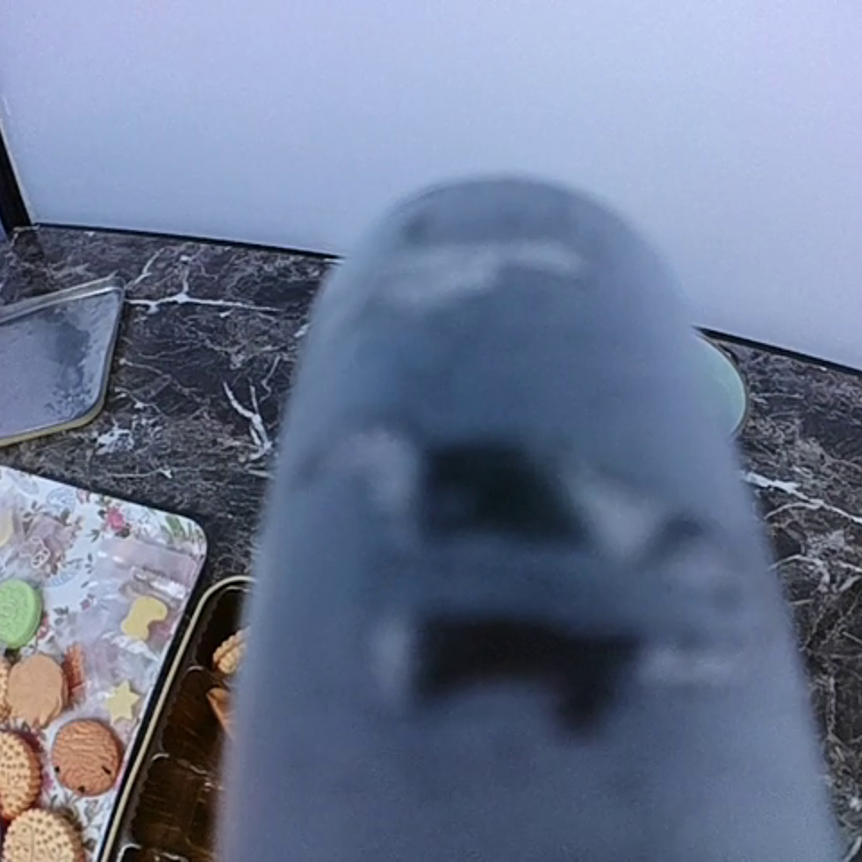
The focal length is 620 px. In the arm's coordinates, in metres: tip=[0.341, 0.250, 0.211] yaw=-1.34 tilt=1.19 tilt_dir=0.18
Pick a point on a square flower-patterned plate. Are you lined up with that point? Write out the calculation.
Square flower-patterned plate: pixel (97, 552)
Spot straight below the gripper: (478, 840)
Offset right in the image ~ -0.233 m
Offset up in the image ~ 0.128 m
Image right, in the arm's axes = (cos(yaw), sin(yaw)) = (cos(-1.34), sin(-1.34)) = (0.229, -0.973)
Image up, in the arm's axes = (-sin(yaw), cos(yaw)) = (0.973, 0.229)
Move = offset right * image right + offset up * image up = -0.233 * (0.229, -0.973) + 0.128 * (0.973, 0.229) = (0.071, 0.256) m
Goal = tip + move = (0.341, 0.250) + (0.071, 0.256) = (0.412, 0.506) m
Distance to move = sqrt(0.071**2 + 0.256**2) = 0.266 m
Lined up (within 0.02 m)? 0.266 >= 0.02, so no
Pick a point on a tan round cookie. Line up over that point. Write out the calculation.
Tan round cookie: pixel (85, 749)
Spot straight below the gripper: (478, 840)
Offset right in the image ~ -0.202 m
Offset up in the image ~ 0.012 m
Image right, in the arm's axes = (cos(yaw), sin(yaw)) = (cos(-1.34), sin(-1.34)) = (0.229, -0.973)
Image up, in the arm's axes = (-sin(yaw), cos(yaw)) = (0.973, 0.229)
Move = offset right * image right + offset up * image up = -0.202 * (0.229, -0.973) + 0.012 * (0.973, 0.229) = (-0.035, 0.199) m
Goal = tip + move = (0.341, 0.250) + (-0.035, 0.199) = (0.306, 0.449) m
Distance to move = sqrt((-0.035)**2 + 0.199**2) = 0.202 m
Lined up already (within 0.02 m)? 0.202 >= 0.02, so no
